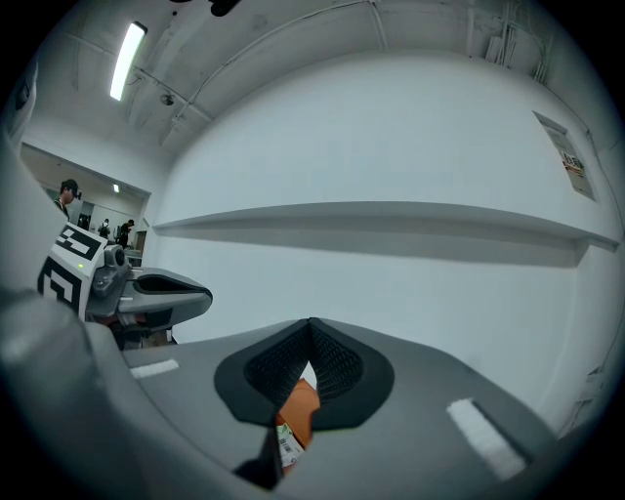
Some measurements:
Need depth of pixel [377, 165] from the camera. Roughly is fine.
I'd say 41 centimeters.
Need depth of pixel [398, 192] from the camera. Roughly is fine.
I'd say 37 centimeters.
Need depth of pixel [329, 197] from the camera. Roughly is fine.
I'd say 45 centimeters.
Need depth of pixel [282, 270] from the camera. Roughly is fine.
I'd say 67 centimeters.
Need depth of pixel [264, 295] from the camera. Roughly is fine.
I'd say 70 centimeters.
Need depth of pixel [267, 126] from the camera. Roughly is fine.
I'd say 71 centimeters.
